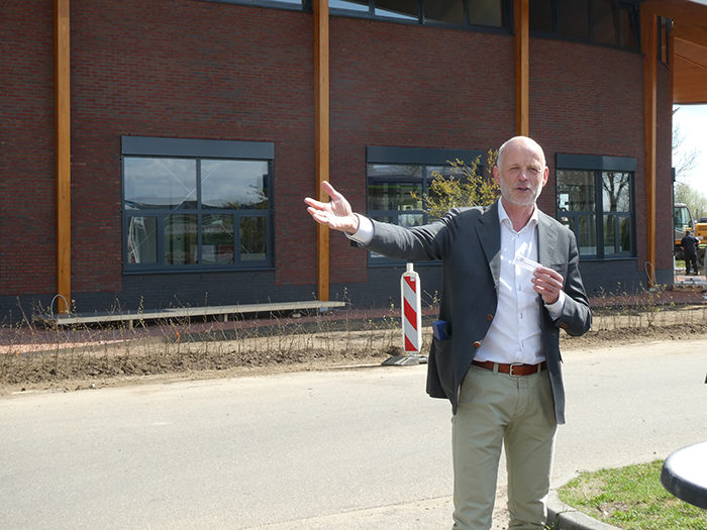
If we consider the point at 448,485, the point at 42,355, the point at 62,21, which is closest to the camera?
the point at 448,485

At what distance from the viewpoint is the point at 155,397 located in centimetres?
760

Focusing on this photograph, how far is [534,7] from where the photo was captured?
59.2 ft

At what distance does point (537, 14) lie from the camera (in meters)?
18.0

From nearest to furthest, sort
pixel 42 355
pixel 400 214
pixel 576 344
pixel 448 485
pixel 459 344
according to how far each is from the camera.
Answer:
pixel 459 344
pixel 448 485
pixel 42 355
pixel 576 344
pixel 400 214

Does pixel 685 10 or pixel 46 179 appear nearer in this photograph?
pixel 46 179

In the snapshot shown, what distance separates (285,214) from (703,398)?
9.84 metres

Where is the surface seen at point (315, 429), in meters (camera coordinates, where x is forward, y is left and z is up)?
(6.23, 0.34, -1.47)

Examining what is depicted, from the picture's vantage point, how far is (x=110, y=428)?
6.29m

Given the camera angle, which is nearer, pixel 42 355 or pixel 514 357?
pixel 514 357

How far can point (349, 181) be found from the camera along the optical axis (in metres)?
15.9

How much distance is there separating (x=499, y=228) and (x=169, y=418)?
455 centimetres

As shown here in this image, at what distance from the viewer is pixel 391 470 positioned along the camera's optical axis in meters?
5.10

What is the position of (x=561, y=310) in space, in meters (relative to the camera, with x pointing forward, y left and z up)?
(2.95, -0.88, -0.19)

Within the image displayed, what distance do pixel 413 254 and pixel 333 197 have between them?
1.39 ft

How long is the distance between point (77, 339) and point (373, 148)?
7.85 meters

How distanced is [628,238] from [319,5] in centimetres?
1083

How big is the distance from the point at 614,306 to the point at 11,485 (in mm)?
13961

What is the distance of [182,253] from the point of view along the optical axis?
14641mm

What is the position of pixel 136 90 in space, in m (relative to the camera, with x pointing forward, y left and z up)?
(14.03, 4.34, 3.50)

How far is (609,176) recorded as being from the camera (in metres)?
19.4

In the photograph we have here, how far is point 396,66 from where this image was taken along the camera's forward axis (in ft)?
53.1

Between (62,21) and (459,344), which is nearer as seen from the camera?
(459,344)
